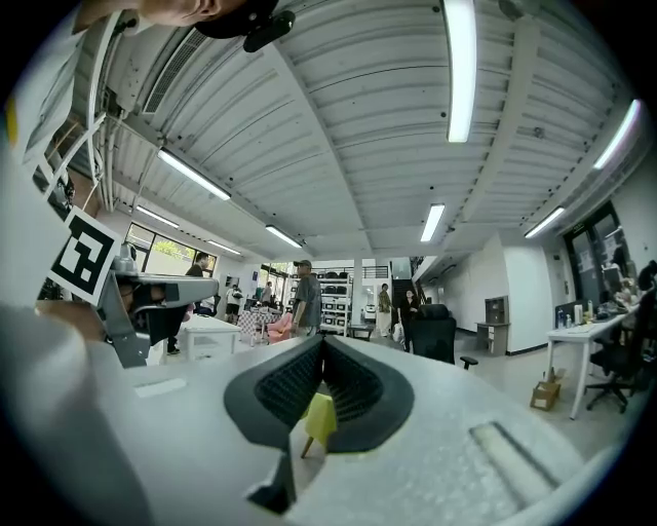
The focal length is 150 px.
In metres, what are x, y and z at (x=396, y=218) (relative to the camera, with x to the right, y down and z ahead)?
(1.424, -0.826, 2.891)

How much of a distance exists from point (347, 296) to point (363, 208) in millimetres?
2253

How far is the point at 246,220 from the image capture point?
3.353 m

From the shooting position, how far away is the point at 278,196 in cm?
260.1

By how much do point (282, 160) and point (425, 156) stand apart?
184.2cm

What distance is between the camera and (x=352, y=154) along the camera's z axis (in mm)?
1694

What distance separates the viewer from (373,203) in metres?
2.581

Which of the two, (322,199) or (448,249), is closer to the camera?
(322,199)

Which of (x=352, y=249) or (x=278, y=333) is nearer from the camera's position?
(x=278, y=333)

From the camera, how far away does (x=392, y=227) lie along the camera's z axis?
2.919 meters

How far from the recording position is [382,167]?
1824 millimetres

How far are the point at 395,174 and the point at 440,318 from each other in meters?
1.907

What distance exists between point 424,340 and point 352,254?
3.469 m

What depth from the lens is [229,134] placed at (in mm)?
1395

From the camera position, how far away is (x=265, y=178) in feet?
7.114

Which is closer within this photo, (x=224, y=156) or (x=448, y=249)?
(x=224, y=156)

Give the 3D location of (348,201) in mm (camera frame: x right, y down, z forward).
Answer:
(352, -886, 2285)

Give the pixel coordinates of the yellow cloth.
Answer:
[319,415]
